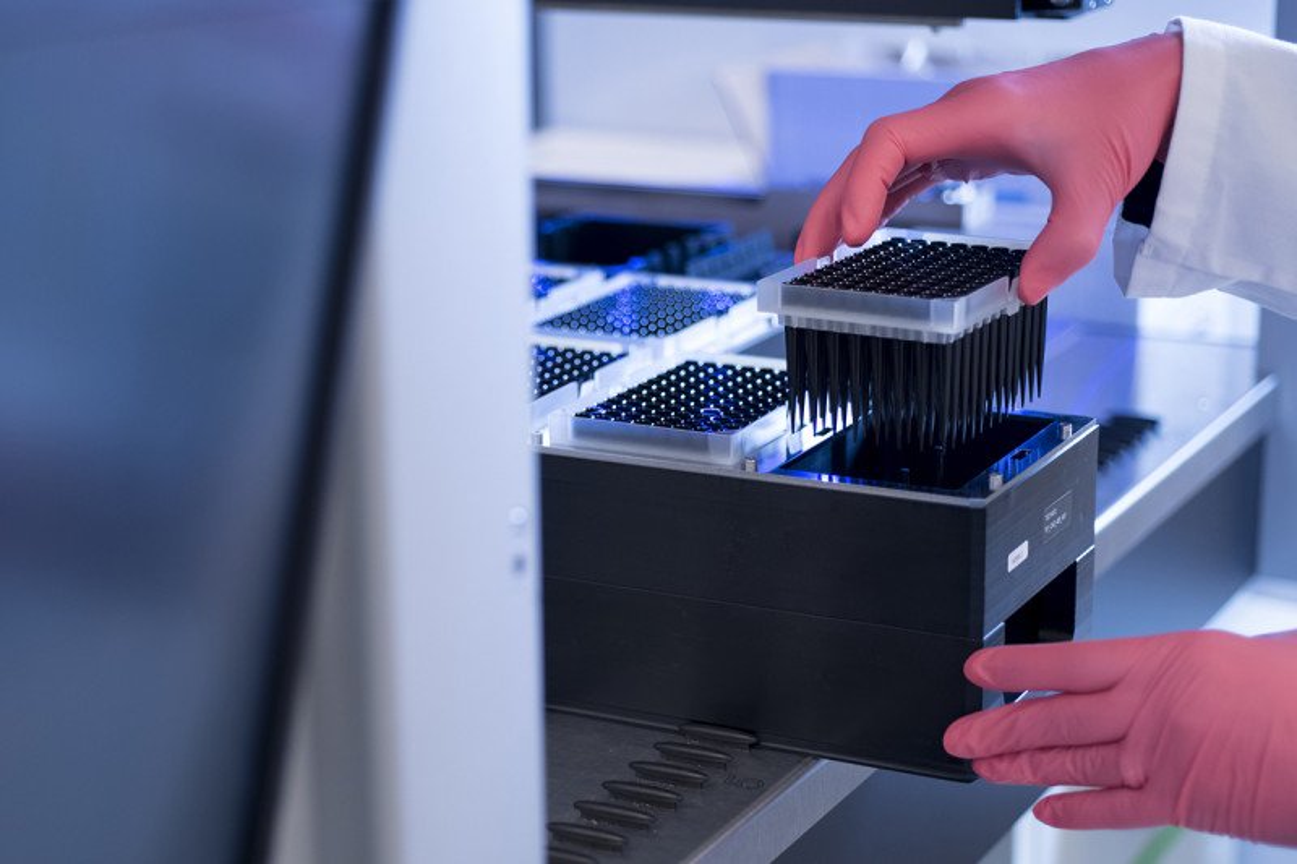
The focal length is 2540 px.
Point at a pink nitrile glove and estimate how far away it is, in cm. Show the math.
Position in the image: (1017, 136)
Edge pixels: (806, 218), (1176, 104)
Size in pixels = √((1176 - 806)² + (218 - 104)²) = 387 px
Actual size ≈ 19.0 cm
Depth = focal length · actual size / size in pixels = 2540 · 19.0 / 387 = 124.7 cm
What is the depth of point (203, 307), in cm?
76.9
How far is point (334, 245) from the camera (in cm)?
80.1
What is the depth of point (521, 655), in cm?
88.1
